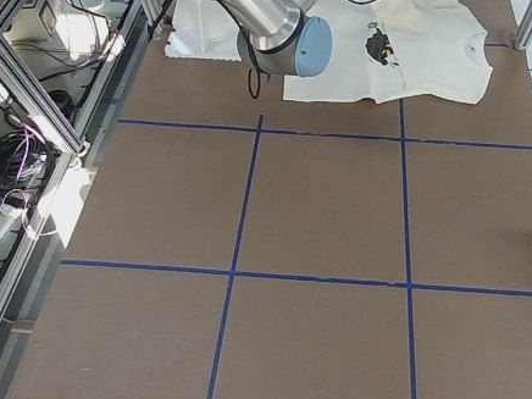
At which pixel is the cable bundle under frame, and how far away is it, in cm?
(6, 176), 195.6 cm
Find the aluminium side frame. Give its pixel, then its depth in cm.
(26, 100), 174.8 cm
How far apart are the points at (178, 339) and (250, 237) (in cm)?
26.3
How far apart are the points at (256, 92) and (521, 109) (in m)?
0.775
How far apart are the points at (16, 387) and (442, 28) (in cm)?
146.3
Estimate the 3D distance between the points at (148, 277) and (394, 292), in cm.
55.2
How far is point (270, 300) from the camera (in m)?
0.984
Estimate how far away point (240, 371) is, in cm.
90.7
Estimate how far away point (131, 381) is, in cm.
89.6
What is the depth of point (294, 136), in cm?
124.1
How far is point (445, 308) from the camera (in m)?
0.977
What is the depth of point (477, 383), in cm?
89.2
